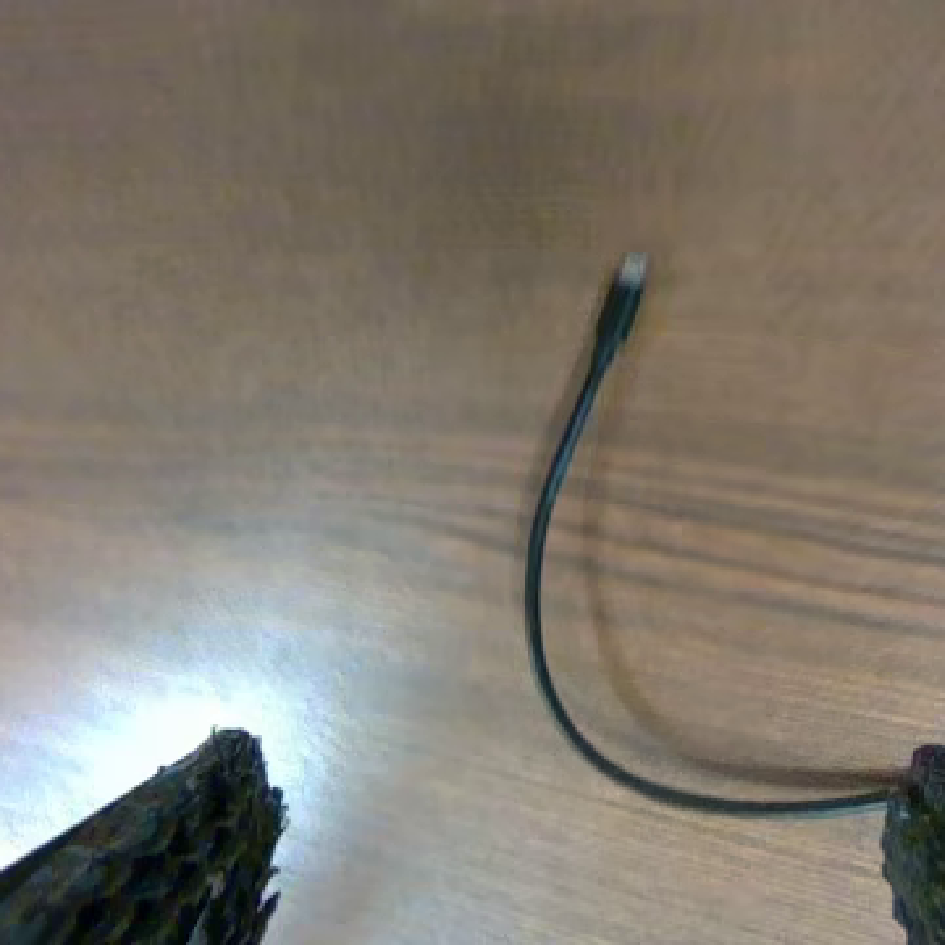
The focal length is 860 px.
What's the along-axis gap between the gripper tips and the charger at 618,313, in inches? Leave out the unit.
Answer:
6.7
